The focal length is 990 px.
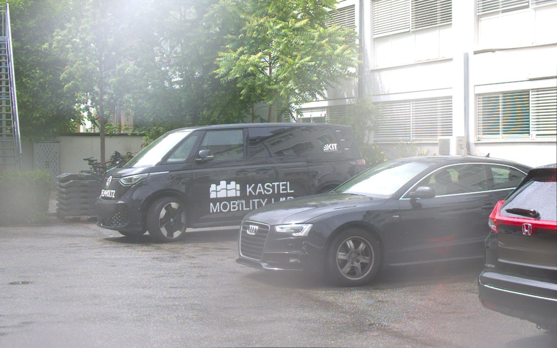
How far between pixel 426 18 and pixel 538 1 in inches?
190

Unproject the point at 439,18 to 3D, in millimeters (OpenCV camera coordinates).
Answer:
(4417, -4102, 27011)

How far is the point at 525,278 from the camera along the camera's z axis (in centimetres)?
696

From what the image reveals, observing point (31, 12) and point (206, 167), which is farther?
point (31, 12)

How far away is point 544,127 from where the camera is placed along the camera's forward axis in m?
23.2

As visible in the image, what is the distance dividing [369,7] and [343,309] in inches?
841

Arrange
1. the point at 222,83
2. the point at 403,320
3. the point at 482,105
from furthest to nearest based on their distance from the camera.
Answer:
1. the point at 222,83
2. the point at 482,105
3. the point at 403,320

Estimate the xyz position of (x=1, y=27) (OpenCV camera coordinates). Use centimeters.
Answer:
(-876, -454, 3170)

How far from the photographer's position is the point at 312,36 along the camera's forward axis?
27.3 metres

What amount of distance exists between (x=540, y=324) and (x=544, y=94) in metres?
17.1

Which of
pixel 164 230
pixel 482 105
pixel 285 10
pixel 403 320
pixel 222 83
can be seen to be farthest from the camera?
pixel 222 83

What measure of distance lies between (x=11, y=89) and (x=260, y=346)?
23.2 metres

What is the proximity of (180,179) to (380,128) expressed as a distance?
12265 millimetres

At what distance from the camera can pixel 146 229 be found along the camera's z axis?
51.4 ft

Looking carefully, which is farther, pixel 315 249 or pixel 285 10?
pixel 285 10

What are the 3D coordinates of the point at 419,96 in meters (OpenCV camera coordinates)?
(4.01, -2.06, 27.93)

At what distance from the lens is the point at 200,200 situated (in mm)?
16040

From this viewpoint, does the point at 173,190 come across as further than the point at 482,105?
No

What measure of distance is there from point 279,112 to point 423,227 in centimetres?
1972

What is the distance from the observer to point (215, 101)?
1182 inches

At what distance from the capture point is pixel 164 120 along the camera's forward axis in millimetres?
30722

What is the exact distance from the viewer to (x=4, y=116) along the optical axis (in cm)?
3127

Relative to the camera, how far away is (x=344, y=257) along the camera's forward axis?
10534 mm
